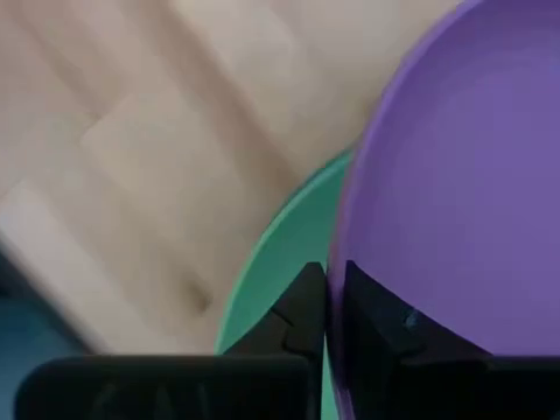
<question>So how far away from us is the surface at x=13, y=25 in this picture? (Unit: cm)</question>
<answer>About 21.7 centimetres from the camera.</answer>
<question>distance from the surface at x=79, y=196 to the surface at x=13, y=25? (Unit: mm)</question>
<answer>Close to 102 millimetres.</answer>
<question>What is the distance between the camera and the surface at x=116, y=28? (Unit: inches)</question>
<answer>Maybe 8.3 inches.</answer>
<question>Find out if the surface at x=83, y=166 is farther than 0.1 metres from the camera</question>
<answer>Yes.</answer>
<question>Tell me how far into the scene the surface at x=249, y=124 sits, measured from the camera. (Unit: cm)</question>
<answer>21.6 centimetres from the camera.</answer>
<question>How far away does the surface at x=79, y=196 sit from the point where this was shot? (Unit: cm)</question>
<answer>Roughly 24.2 centimetres.</answer>
